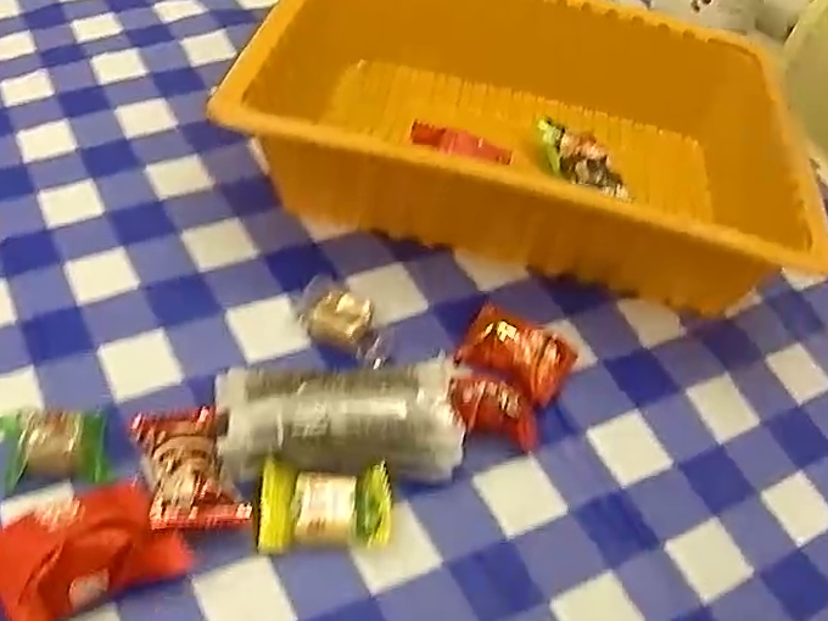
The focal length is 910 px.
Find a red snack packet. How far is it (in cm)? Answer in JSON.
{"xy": [501, 341], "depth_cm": 36.3}
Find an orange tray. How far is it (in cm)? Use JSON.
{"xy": [371, 45], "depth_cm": 50.6}
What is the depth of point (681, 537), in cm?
32.9
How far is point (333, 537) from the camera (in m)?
0.31
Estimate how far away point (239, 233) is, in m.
0.41
